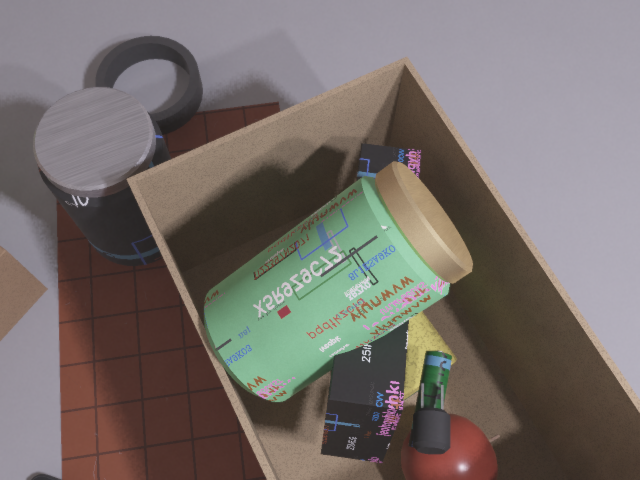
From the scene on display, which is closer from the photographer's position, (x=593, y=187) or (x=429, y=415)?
(x=429, y=415)

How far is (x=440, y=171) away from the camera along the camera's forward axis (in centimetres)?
50.8

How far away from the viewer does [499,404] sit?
0.56 m

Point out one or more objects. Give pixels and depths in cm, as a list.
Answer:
- charger (431, 428): 45.4 cm

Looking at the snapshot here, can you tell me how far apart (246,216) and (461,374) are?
0.21 metres

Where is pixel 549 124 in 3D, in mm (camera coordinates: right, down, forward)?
(209, -105, 663)

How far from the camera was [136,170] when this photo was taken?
1.595 feet

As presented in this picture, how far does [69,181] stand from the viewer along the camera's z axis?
18.88 inches

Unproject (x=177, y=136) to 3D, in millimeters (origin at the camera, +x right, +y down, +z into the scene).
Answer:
(-128, -93, 656)

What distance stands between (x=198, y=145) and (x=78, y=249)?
13.8 cm

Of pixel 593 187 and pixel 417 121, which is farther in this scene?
pixel 593 187

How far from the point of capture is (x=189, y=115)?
25.85 inches

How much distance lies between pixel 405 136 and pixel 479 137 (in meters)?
0.14

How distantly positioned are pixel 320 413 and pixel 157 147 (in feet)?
0.77

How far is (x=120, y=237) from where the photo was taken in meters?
0.55

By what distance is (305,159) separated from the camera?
1.751ft

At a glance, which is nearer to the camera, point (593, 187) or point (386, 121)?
point (386, 121)

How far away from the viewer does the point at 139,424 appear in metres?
0.56
